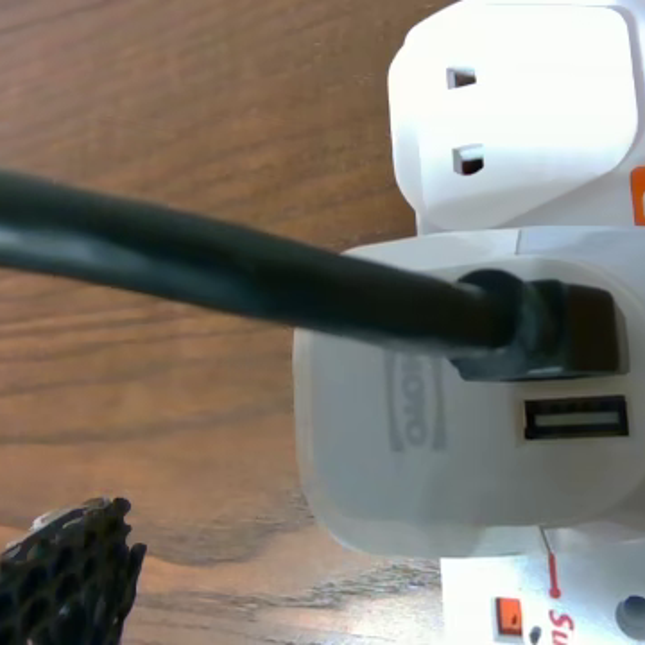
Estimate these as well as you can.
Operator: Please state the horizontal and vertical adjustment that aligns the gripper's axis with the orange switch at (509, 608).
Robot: Go 22 mm right and 25 mm down.
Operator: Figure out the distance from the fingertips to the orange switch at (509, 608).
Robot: The gap is 34 mm.
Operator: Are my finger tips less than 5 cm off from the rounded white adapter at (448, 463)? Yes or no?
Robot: yes
